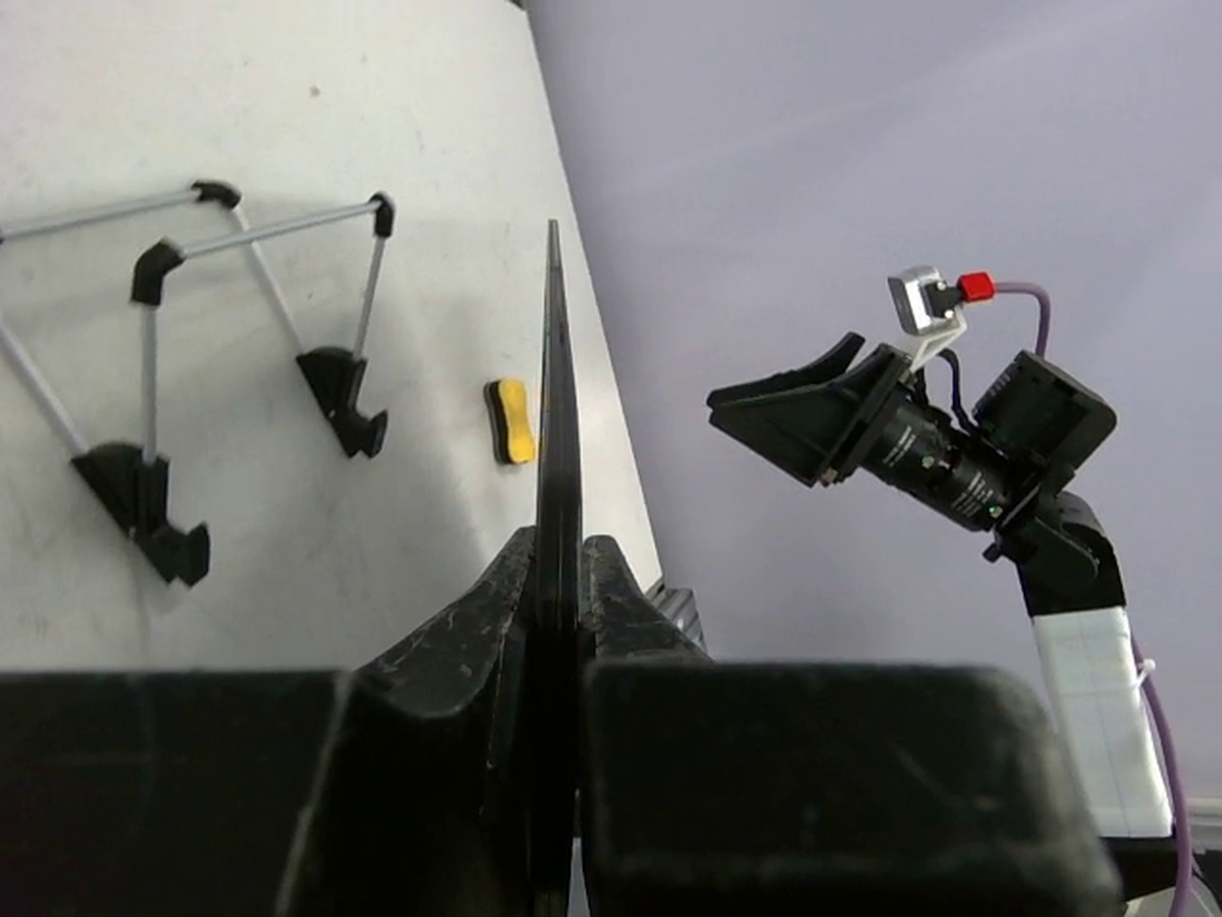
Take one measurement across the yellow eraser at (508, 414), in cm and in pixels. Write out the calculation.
True size ≈ 7.2 cm
Opposite edges: (503, 379), (517, 464)
Size in pixels = sqrt((517 - 503)^2 + (464 - 379)^2) = 86 px
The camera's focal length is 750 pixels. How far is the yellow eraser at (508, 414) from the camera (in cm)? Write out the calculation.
Depth = focal length * true size / size in pixels = 750 * 7.2 / 86 = 62.8 cm
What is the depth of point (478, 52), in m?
0.722
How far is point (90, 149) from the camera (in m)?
0.356
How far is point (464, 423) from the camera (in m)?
0.595
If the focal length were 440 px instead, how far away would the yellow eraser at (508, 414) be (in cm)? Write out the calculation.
Depth = focal length * true size / size in pixels = 440 * 7.2 / 86 = 36.8 cm
